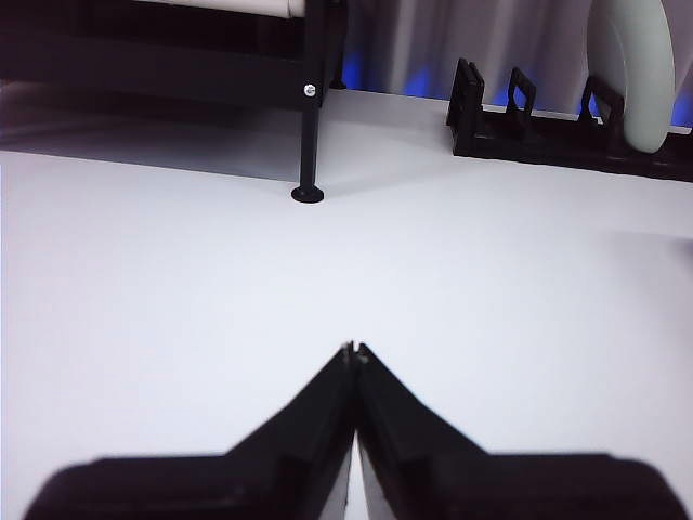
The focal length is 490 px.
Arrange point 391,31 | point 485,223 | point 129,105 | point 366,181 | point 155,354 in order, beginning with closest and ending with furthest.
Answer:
point 155,354
point 485,223
point 366,181
point 129,105
point 391,31

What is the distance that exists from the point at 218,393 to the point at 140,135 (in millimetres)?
361

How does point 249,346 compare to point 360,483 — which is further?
point 249,346

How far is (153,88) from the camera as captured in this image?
1.236 ft

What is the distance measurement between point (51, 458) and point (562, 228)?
399 mm

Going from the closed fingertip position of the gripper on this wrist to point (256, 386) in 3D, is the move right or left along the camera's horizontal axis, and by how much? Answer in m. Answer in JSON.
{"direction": "left", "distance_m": 0.052}

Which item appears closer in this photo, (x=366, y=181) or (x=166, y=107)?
(x=366, y=181)

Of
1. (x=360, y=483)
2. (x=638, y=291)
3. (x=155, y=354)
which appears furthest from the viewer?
(x=638, y=291)

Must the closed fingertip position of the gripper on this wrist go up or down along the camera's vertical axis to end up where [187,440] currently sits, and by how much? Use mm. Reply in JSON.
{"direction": "down", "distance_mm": 57}

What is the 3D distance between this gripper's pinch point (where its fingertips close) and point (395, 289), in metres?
0.207

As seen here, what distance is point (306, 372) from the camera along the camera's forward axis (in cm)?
27.0

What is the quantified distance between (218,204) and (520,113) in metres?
0.379

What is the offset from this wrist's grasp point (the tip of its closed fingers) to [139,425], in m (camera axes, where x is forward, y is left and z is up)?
(0.101, 0.102, -0.051)

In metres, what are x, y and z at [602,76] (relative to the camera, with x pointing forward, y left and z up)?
(0.555, -0.278, 0.207)

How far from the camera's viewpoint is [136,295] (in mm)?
308

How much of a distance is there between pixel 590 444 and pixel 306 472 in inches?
8.87

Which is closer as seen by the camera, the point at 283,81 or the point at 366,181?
the point at 283,81

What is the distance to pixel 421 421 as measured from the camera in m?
0.089

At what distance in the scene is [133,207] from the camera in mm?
396

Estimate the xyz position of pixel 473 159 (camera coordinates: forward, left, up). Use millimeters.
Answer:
(546, -132, 112)

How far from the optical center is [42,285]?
30.8cm

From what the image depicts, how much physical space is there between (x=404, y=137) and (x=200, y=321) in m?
0.375

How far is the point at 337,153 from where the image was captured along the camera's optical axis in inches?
20.69

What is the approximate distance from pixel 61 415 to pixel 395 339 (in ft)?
0.582

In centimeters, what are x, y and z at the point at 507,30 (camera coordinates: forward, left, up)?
(67.5, -20.8, 31.4)

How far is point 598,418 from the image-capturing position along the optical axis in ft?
0.858

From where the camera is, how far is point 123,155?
18.59 inches
